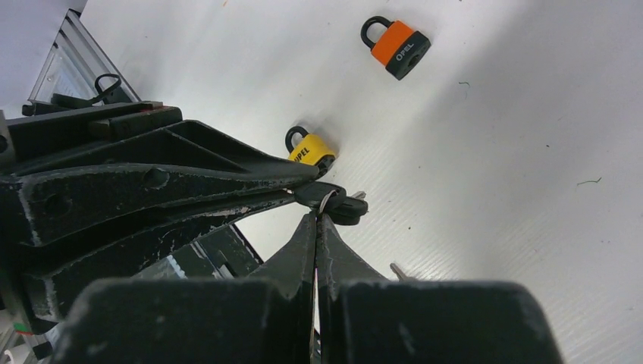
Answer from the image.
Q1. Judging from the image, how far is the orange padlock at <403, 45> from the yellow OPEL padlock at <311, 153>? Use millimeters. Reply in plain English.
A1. I'd say 142mm.

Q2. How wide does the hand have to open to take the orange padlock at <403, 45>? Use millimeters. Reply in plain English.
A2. It measures about 41mm.

